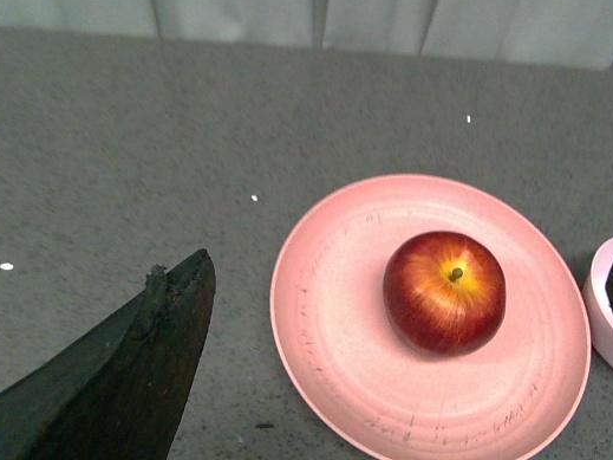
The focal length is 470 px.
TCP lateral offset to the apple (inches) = right 1.5
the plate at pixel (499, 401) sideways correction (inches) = right 3.2
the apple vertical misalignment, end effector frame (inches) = down 5.0
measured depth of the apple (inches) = 11.2
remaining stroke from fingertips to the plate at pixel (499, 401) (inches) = 4.7
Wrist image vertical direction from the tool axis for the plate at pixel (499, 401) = down
